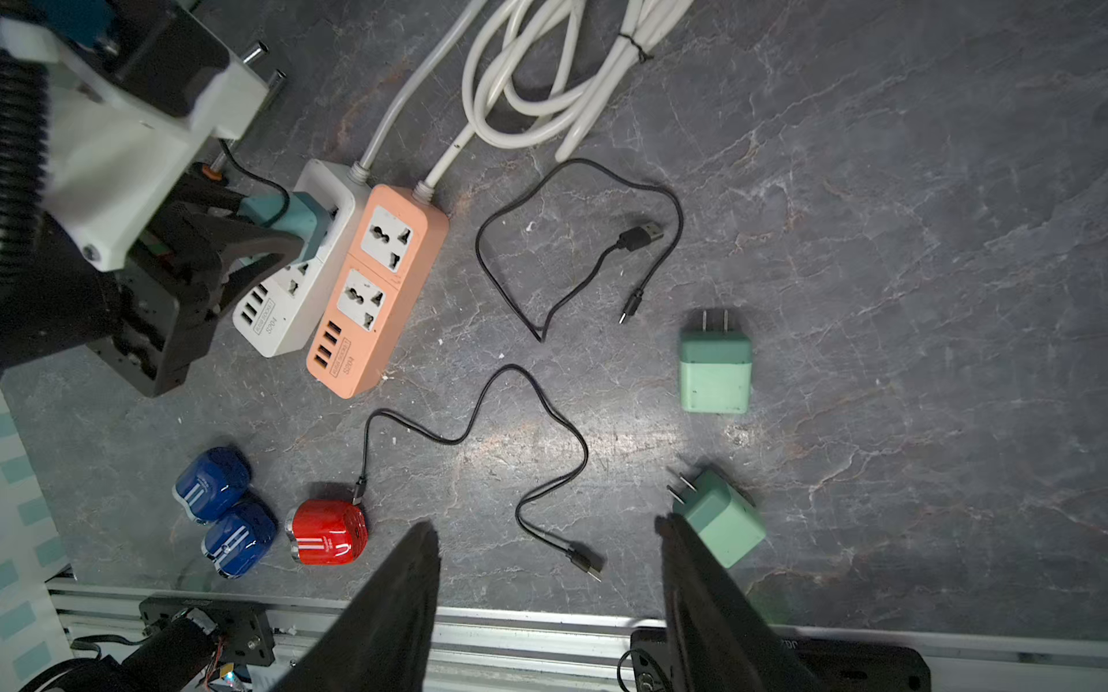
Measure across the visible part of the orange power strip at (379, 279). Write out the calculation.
Actual size: about 15.9 cm
Opposite edges: (332, 390), (414, 199)
Apparent size = sqrt((414 - 332)^2 + (390 - 199)^2) = 208 px
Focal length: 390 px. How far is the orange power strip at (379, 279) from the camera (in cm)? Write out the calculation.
Depth = focal length * actual size / apparent size = 390 * 15.9 / 208 = 29.8 cm
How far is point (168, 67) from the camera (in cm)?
14.1
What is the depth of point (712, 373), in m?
0.24
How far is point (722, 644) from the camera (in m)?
0.06
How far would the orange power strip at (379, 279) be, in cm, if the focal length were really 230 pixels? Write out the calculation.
Depth = focal length * actual size / apparent size = 230 * 15.9 / 208 = 17.6 cm
